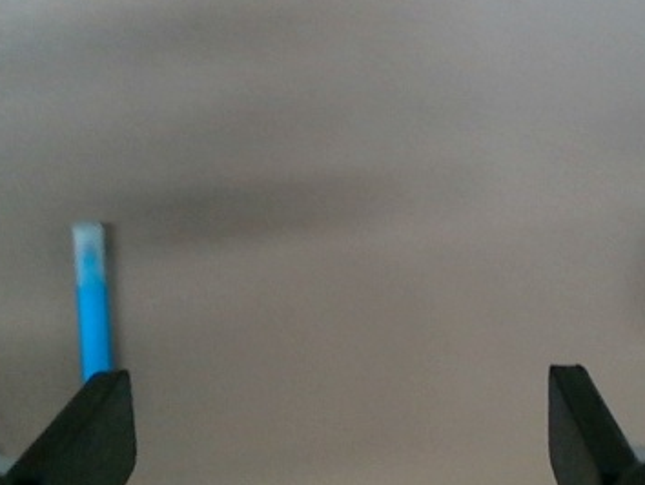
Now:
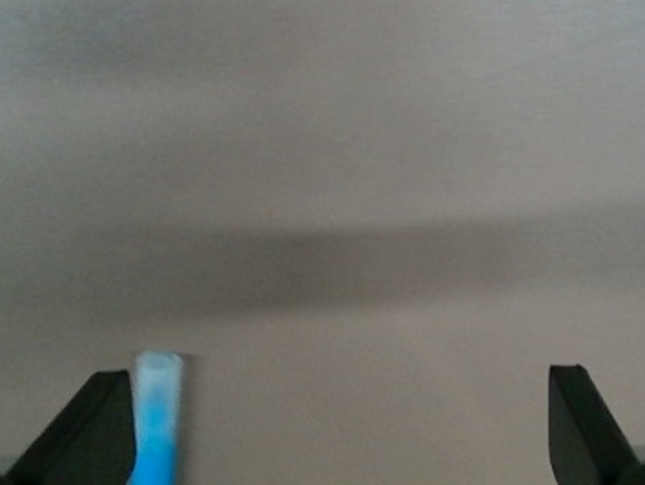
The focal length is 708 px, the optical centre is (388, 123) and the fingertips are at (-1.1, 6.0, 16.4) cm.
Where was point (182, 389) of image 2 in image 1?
[107, 246]
